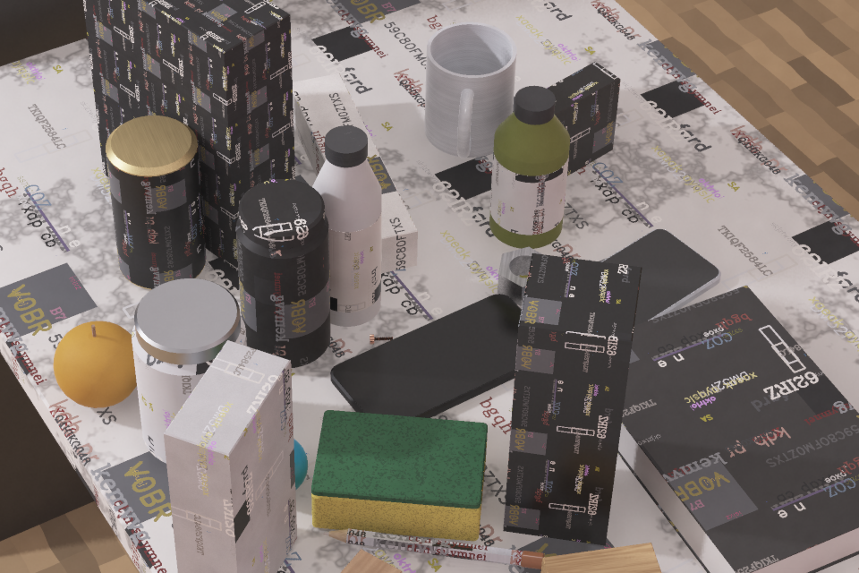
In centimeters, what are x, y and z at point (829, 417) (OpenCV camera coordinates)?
(27.6, 9.1, 142.1)

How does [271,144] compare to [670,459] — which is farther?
[271,144]

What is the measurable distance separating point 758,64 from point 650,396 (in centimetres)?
143.7

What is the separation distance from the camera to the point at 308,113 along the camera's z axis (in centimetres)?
163.7

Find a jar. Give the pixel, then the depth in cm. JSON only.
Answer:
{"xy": [284, 270], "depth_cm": 141.2}

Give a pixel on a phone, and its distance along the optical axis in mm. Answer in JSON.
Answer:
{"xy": [435, 363], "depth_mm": 1484}

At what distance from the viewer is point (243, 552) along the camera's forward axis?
4.192 ft

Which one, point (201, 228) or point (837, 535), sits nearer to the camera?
point (837, 535)

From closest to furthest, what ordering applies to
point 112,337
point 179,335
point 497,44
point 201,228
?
point 179,335
point 112,337
point 201,228
point 497,44

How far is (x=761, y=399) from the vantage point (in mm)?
1432

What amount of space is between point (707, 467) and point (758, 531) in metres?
0.061

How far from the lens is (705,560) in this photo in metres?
1.364

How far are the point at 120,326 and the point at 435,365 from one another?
0.743 feet

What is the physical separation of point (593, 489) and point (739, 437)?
0.420 ft

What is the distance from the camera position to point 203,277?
5.099ft

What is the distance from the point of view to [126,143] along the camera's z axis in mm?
1476

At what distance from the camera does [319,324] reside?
146.7cm

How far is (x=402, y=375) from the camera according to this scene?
4.838 ft

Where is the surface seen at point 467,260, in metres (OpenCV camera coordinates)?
(0.029, -0.020, 1.573)
